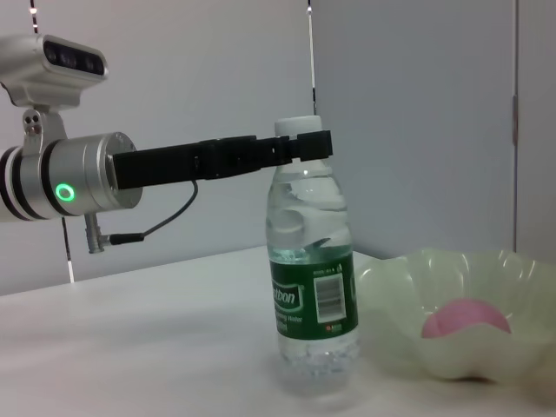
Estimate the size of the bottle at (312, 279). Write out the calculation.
Real size: about 17.5 cm
Opposite edges: (302, 163), (322, 389)
Apparent size = sqrt((322 - 302)^2 + (389 - 163)^2) = 227 px
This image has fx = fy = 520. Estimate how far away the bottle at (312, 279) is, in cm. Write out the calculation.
Distance from the camera = focal length * real size / apparent size = 520 * 17.5 / 227 = 40.1 cm
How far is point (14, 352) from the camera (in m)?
0.512
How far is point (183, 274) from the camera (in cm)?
73.5
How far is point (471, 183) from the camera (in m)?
0.584
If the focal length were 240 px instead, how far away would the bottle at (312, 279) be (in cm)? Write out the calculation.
Distance from the camera = focal length * real size / apparent size = 240 * 17.5 / 227 = 18.5 cm
